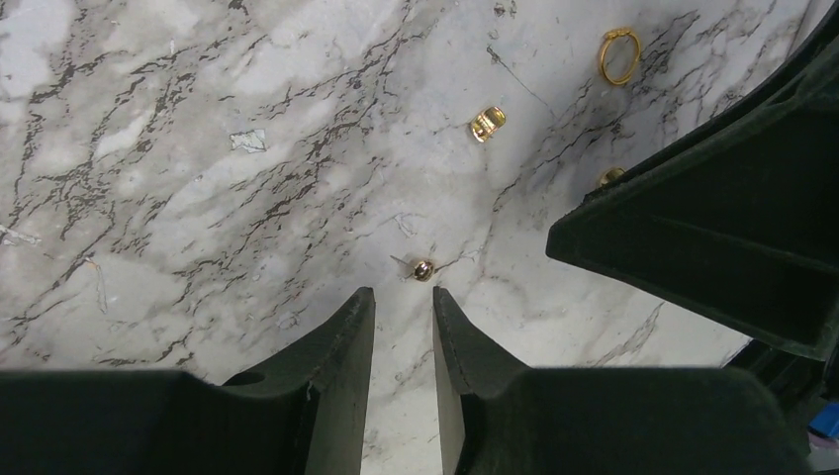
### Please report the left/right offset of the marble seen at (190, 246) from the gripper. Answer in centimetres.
left by 7.4 centimetres

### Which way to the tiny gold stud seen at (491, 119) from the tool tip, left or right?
right

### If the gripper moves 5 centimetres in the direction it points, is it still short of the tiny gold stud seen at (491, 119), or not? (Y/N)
Y

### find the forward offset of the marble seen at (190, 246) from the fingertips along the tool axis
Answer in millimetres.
14 millimetres

